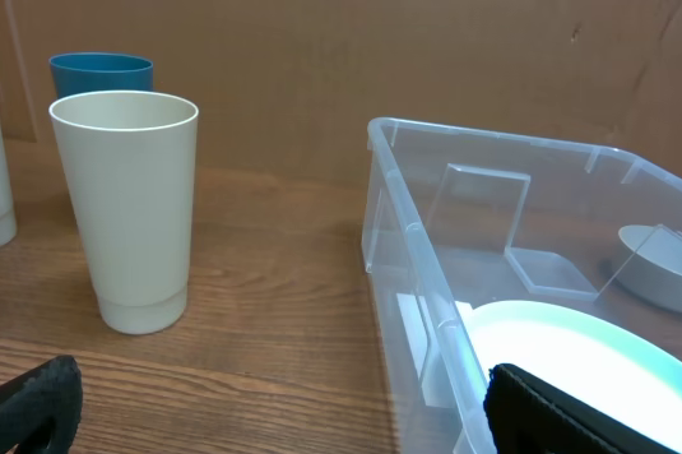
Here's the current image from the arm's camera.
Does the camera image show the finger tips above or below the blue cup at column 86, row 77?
Below.
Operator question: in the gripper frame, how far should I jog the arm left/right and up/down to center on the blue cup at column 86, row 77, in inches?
Left: 6.6in / up: 1.4in.
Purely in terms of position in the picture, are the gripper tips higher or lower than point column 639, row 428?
Higher.
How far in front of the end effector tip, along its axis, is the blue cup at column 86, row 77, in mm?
295mm.
